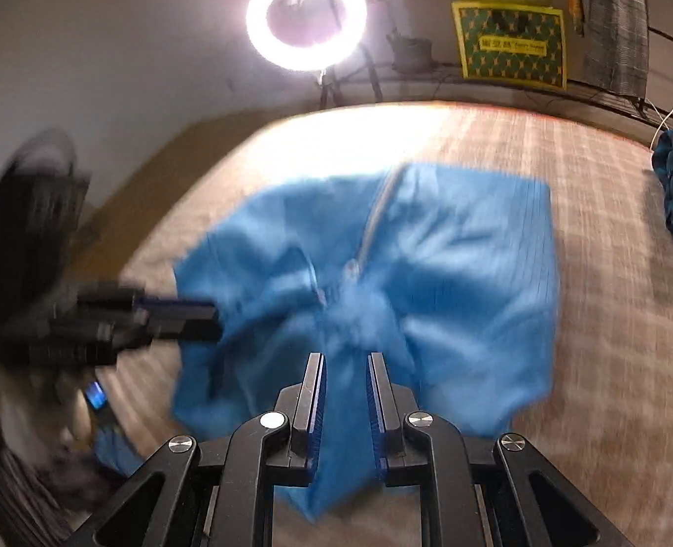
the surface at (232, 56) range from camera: 148.1 cm
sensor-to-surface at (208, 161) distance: 144.8 cm
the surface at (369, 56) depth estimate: 99.1 cm
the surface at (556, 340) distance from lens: 16.1 cm
